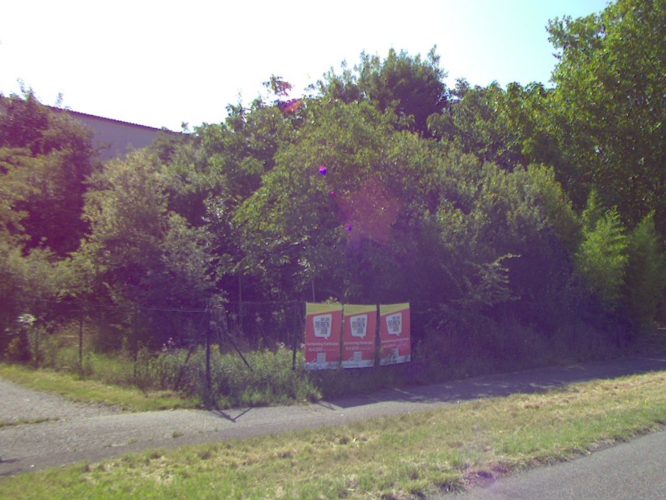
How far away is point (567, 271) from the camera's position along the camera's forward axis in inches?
716

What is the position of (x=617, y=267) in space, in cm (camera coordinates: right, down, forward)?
(830, 49, 1833)

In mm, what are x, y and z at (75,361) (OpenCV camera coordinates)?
(-5545, 2326, 14201)

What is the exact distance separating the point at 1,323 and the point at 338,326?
10.5 meters

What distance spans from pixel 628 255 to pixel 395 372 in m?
11.2

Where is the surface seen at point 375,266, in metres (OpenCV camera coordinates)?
(1.19, 0.44, 17.87)

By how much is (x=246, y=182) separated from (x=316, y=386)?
45.3 feet

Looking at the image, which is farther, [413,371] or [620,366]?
[620,366]

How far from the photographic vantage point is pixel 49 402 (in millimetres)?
11083

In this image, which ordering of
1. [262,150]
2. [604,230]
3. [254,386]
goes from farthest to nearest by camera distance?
[262,150] > [604,230] > [254,386]

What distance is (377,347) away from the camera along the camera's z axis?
505 inches

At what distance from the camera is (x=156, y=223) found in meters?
19.9

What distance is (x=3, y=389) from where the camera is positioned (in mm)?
12441

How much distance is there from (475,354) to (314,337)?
4.57 metres

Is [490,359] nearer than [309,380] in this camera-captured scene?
No

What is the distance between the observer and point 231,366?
10679 millimetres

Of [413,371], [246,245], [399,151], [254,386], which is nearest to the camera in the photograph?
[254,386]

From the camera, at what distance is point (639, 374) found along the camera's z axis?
12658 millimetres

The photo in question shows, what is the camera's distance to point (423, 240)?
1655 cm

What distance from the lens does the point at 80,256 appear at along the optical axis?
21.3 meters

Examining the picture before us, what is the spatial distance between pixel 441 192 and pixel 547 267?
3811mm

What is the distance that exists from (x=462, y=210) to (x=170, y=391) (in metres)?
10.3

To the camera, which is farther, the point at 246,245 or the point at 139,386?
the point at 246,245
